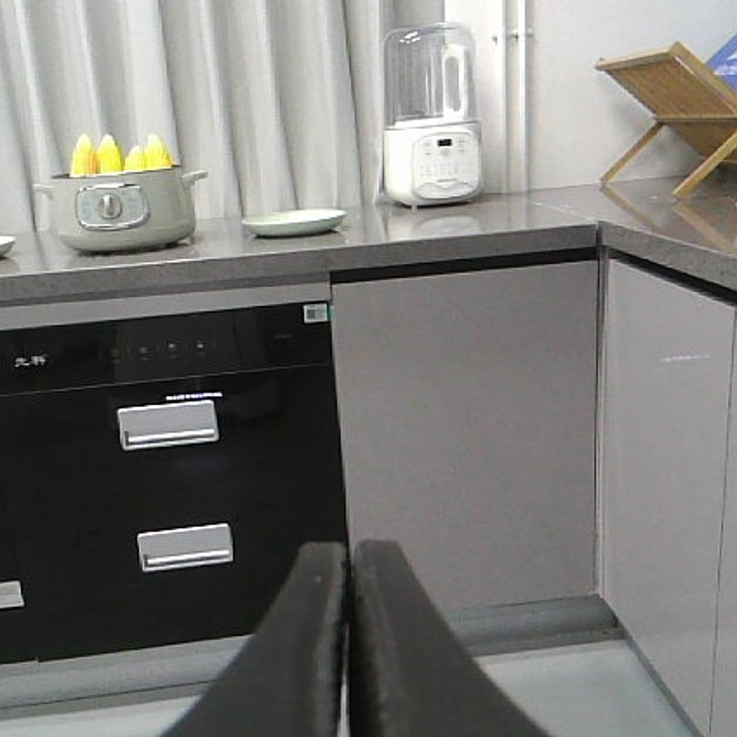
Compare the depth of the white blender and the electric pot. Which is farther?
The white blender
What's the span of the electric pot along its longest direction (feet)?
0.8 feet
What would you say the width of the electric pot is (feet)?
0.4 feet
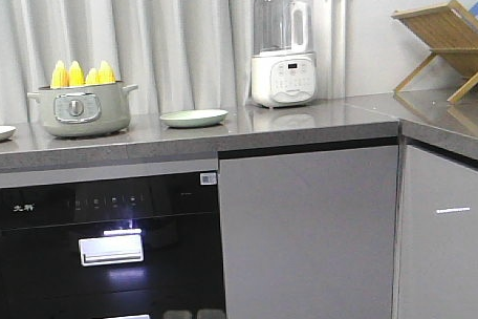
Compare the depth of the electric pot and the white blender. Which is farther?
The white blender
